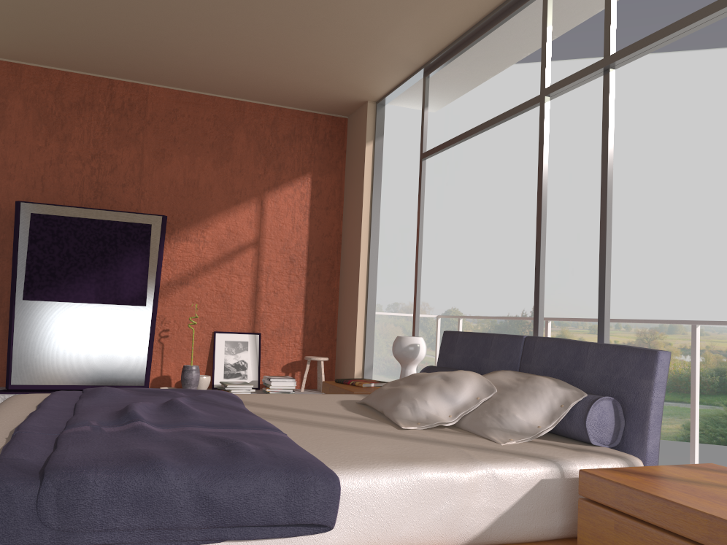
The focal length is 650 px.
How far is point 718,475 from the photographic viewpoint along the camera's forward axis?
2013mm

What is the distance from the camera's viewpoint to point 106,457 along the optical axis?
173cm

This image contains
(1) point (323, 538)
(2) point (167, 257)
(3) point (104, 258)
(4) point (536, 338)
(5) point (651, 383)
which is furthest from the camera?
(2) point (167, 257)

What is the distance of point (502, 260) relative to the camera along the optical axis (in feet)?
74.1

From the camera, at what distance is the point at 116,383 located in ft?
18.1

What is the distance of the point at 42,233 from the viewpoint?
544 centimetres

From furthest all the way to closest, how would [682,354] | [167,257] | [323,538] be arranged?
[682,354], [167,257], [323,538]

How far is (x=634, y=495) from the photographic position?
179cm

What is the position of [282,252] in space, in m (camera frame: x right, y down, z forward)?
(-0.83, -0.21, 6.59)

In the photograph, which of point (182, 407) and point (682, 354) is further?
point (682, 354)

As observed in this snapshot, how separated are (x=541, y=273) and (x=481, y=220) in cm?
1952

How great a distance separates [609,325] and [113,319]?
408cm

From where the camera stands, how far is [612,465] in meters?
2.17

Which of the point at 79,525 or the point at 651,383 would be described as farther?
the point at 651,383

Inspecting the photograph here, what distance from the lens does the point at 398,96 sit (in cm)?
624

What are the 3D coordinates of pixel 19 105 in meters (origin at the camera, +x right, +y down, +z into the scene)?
(-3.07, -1.49, 5.79)

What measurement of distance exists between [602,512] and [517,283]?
826 inches

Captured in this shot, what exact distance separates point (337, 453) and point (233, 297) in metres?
4.51

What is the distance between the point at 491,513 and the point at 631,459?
60 centimetres

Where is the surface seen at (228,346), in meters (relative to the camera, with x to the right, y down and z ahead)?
(-1.31, 0.73, 6.31)

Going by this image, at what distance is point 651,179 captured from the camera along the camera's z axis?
69.8 feet

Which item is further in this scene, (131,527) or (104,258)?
(104,258)

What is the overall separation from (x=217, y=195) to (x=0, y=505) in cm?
509
